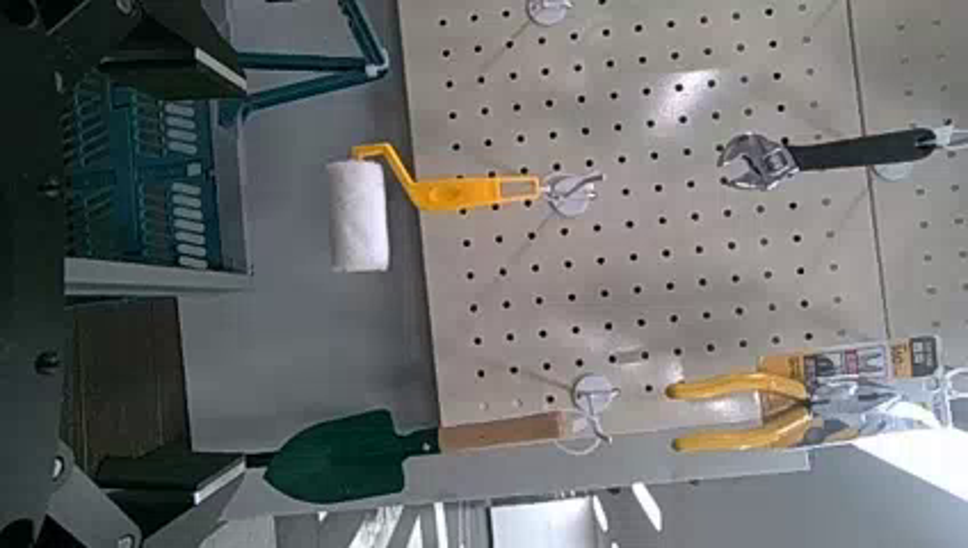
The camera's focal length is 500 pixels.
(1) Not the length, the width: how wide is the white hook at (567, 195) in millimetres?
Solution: 44 millimeters
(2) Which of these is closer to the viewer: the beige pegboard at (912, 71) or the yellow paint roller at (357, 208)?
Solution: The yellow paint roller
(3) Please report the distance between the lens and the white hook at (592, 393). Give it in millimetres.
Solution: 430 millimeters
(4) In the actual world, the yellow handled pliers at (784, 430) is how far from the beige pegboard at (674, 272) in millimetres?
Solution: 150 millimeters
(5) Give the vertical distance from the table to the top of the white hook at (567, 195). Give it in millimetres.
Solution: 116 millimeters
